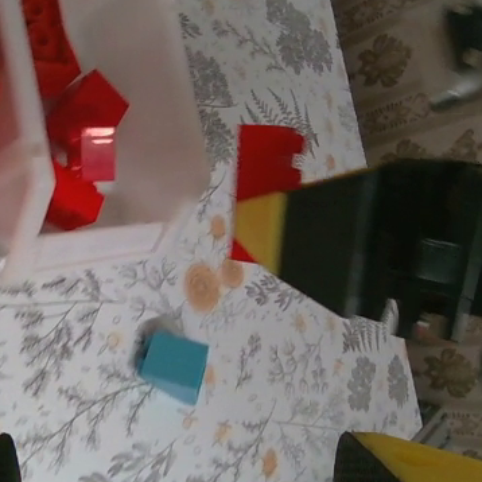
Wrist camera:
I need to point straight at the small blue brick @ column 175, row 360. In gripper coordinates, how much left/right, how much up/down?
Shift 4 mm right and 136 mm down.
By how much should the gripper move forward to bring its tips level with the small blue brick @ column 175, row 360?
About 217 mm, forward only.
